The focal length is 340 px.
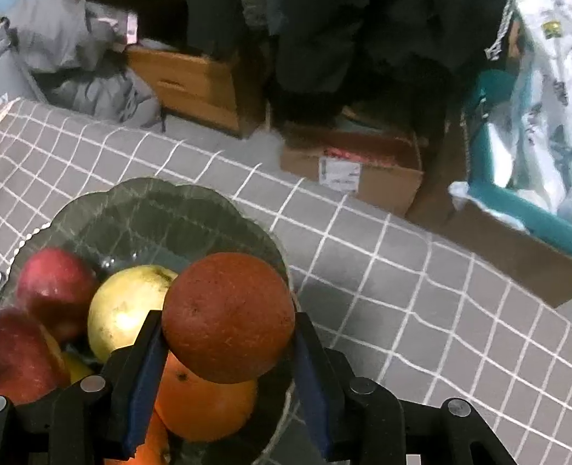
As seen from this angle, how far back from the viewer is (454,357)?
210mm

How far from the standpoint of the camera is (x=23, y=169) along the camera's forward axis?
30.9 centimetres

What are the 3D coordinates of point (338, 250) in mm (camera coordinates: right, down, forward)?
(40, 13, 255)

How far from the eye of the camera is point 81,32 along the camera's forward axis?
513mm

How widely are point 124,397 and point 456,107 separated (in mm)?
555

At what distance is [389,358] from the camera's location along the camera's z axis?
208mm

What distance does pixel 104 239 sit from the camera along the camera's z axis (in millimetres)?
269

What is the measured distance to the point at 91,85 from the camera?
2.093 feet

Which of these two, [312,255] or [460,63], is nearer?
[312,255]

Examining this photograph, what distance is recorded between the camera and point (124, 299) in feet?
0.603

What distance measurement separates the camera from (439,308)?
0.741ft

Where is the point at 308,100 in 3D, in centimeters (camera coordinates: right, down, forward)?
(5.6, -28.2, 68.9)

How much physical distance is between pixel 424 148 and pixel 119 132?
566 millimetres

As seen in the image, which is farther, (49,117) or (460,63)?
(460,63)

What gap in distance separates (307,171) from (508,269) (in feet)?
1.276

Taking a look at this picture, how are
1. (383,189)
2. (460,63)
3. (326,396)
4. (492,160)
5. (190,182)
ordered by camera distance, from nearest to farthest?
1. (326,396)
2. (190,182)
3. (492,160)
4. (460,63)
5. (383,189)

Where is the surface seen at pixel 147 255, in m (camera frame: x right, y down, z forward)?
(-0.115, 0.019, 0.264)

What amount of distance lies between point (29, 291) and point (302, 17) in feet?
1.326

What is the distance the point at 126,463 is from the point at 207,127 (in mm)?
822

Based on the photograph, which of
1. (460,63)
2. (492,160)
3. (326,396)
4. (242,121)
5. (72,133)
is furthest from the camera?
(242,121)

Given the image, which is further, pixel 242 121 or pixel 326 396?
pixel 242 121

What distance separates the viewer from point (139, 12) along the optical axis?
70.7 centimetres

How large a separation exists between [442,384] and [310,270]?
0.430 ft
